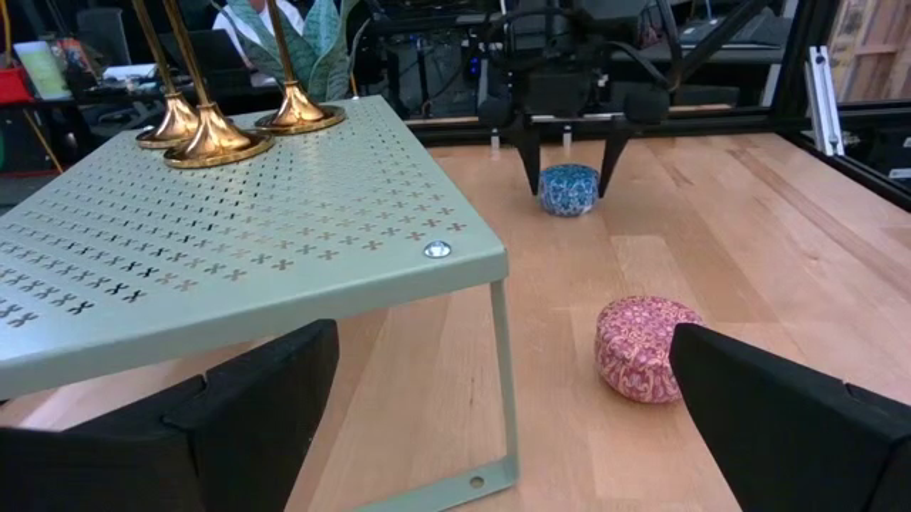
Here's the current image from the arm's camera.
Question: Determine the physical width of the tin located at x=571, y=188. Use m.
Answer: 0.059 m

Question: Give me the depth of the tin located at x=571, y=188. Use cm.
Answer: 48.4 cm

